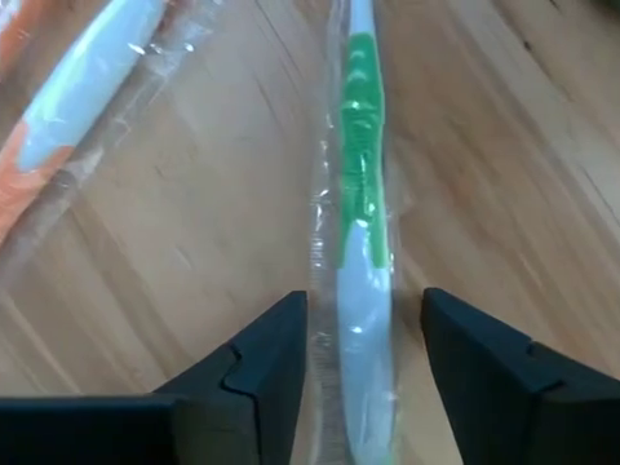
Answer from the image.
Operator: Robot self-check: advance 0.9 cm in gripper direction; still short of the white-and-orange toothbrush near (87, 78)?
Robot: Yep
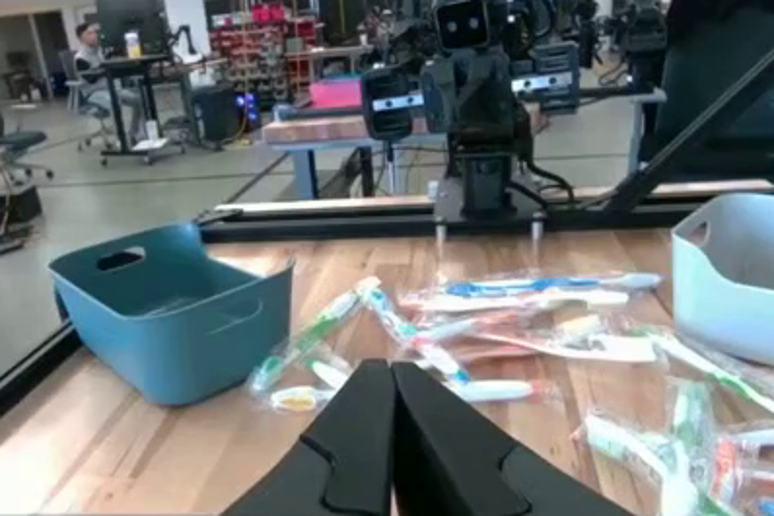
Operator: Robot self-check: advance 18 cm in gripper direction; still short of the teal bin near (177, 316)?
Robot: Yep
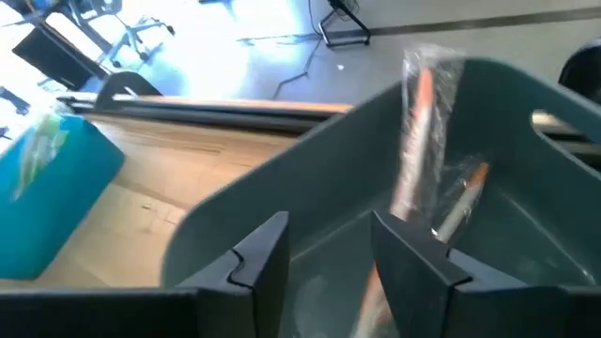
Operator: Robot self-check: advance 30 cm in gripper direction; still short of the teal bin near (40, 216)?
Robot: Nope
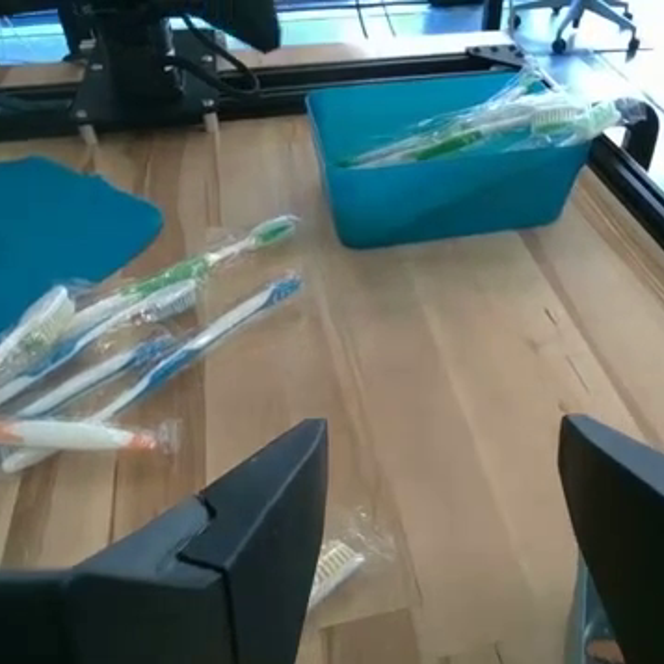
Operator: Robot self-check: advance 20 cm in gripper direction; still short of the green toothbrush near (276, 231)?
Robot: Yep
